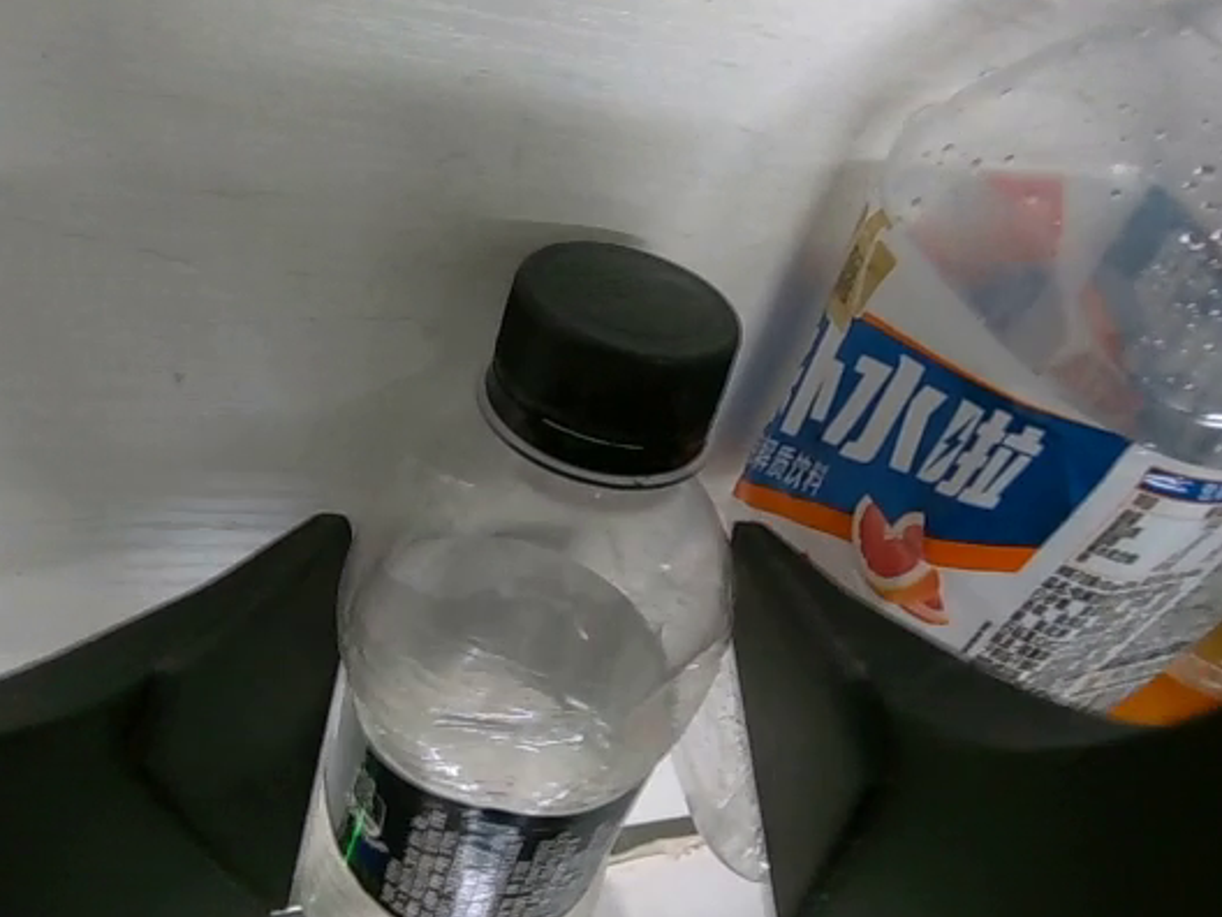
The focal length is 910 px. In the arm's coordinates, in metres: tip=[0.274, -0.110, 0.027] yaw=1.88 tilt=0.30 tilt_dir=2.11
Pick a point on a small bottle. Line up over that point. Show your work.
Small bottle: pixel (519, 681)
Going straight down, the gripper lands at: (537, 539)
Error right in the picture ≈ -0.011 m
Error up in the picture ≈ 0.016 m, after correcting for the viewing angle (in raw pixels, the point is below the landing spot)
Picture right, in the arm's axes = (cos(yaw), sin(yaw)) = (cos(1.88), sin(1.88)) = (-0.304, 0.953)
Picture up, in the arm's axes = (-sin(yaw), cos(yaw)) = (-0.953, -0.304)
Move = error right * picture right + error up * picture up = -0.011 * (-0.304, 0.953) + 0.016 * (-0.953, -0.304) = (-0.012, -0.015) m
Goal = tip + move = (0.274, -0.110) + (-0.012, -0.015) = (0.262, -0.125) m
Length of the move = sqrt((-0.012)^2 + (-0.015)^2) = 0.019 m
Lined up before moving (within 0.02 m)? 0.019 < 0.02, so yes
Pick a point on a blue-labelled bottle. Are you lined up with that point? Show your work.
Blue-labelled bottle: pixel (1005, 450)
Going straight down, the gripper lands at: (537, 539)
Error right in the picture ≈ 0.047 m
Error up in the picture ≈ 0.044 m
Picture right, in the arm's axes = (cos(yaw), sin(yaw)) = (cos(1.88), sin(1.88)) = (-0.304, 0.953)
Picture up, in the arm's axes = (-sin(yaw), cos(yaw)) = (-0.953, -0.304)
Move = error right * picture right + error up * picture up = 0.047 * (-0.304, 0.953) + 0.044 * (-0.953, -0.304) = (-0.056, 0.031) m
Goal = tip + move = (0.274, -0.110) + (-0.056, 0.031) = (0.218, -0.079) m
Length of the move = sqrt((-0.056)^2 + 0.031^2) = 0.064 m
Lined up (within 0.02 m)? 0.064 >= 0.02, so no
